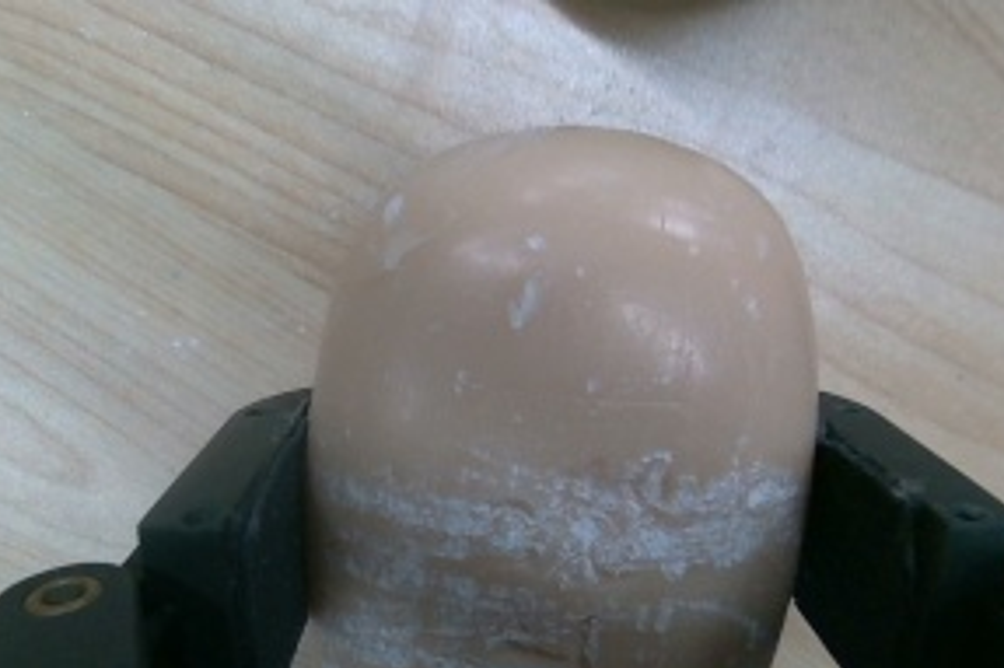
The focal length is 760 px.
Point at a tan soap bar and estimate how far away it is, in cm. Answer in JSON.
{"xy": [568, 435], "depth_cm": 7.0}
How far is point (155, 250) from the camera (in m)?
0.119
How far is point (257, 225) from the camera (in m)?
0.119
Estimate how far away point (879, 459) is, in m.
0.078
